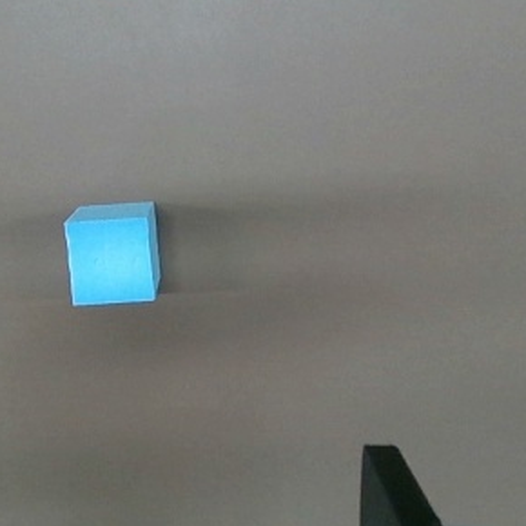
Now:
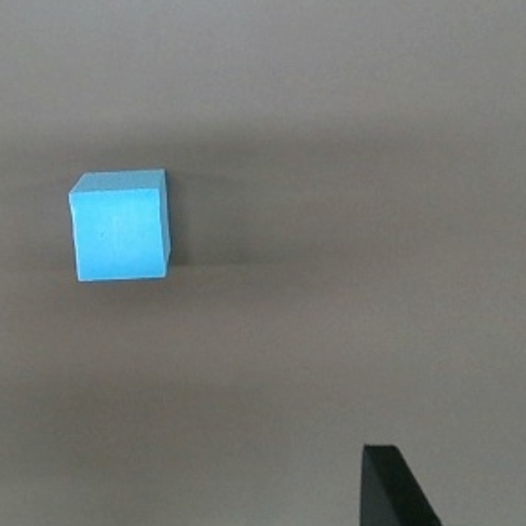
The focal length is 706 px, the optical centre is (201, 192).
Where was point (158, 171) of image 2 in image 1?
[148, 203]
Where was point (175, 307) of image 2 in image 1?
[165, 332]
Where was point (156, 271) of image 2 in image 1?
[147, 295]
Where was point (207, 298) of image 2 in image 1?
[196, 323]
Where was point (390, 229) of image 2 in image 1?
[367, 255]
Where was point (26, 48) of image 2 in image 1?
[25, 90]
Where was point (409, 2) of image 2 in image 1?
[375, 45]
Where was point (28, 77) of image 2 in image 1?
[27, 117]
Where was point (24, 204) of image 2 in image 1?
[23, 235]
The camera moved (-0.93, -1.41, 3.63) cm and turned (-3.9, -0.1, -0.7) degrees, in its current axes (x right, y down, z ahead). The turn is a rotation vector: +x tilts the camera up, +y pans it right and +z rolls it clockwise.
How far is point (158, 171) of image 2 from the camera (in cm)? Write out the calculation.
Same point in image 1: (148, 203)
Lens distortion: small
Corrected for the turn = (148, 203) rotated by (3.9, 0.1, 0.7) degrees = (149, 154)
Parallax in y = 154 - 171 = -17 px
Pixels from centre = 154 - 192 = -38 px
Depth = (focal length × move down - pixels from centre × move ahead) / parallax = (706 × (-1.41) - (-38) × 3.63) / (-17) = (-995.46 - (-137.94)) / (-17) = -857.52 / (-17) = 50.4 cm
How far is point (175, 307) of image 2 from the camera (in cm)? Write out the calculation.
Same point in image 1: (165, 332)
Lens distortion: small
Corrected for the turn = (165, 332) rotated by (3.9, 0.1, 0.7) degrees = (165, 282)
Parallax in y = 282 - 307 = -25 px
Pixels from centre = 282 - 192 = 90 px
Depth = (focal length × move down - pixels from centre × move ahead) / parallax = (706 × (-1.41) - 90 × 3.63) / (-25) = (-995.46 - 326.7) / (-25) = -1322.16 / (-25) = 52.9 cm
